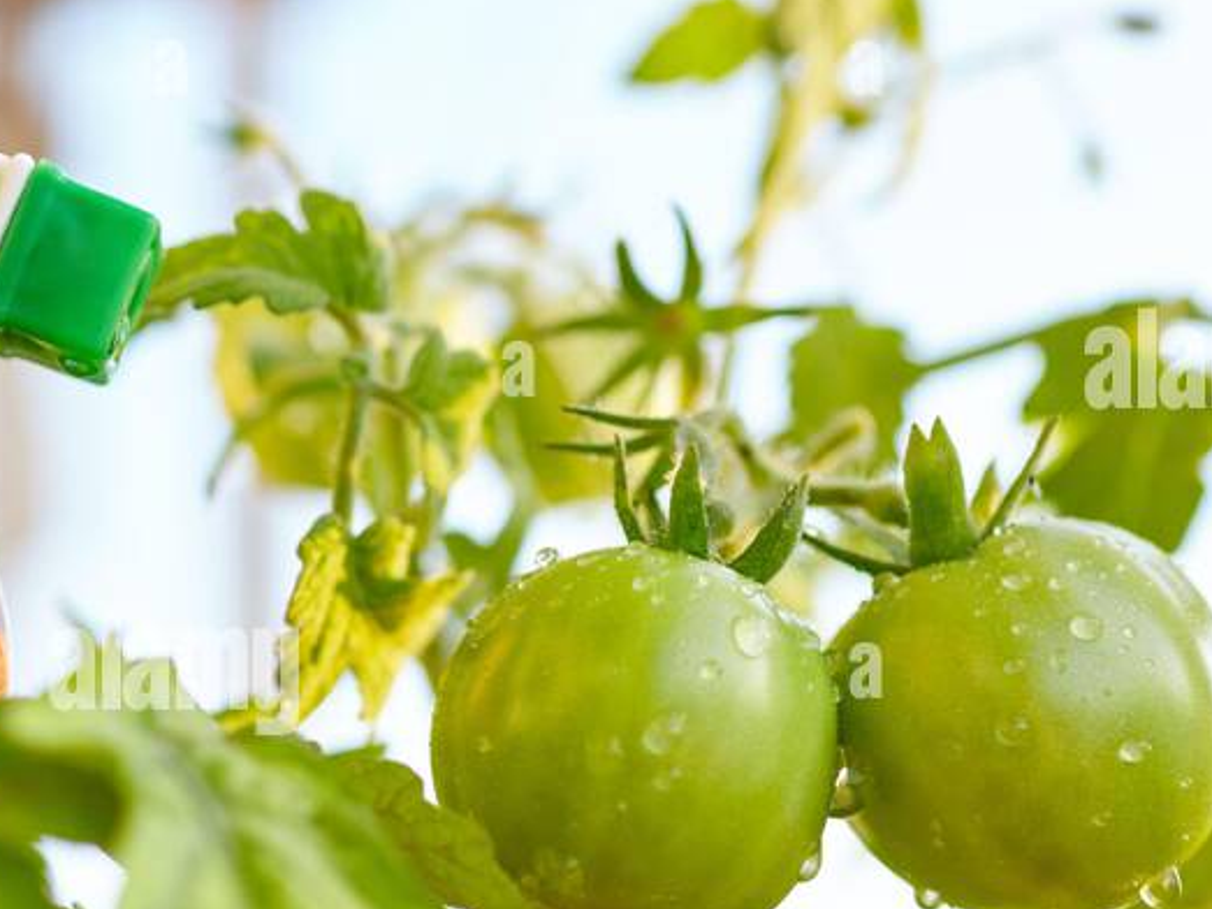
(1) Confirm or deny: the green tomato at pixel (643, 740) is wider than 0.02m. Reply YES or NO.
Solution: YES.
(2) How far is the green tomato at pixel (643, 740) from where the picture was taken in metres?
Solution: 0.297
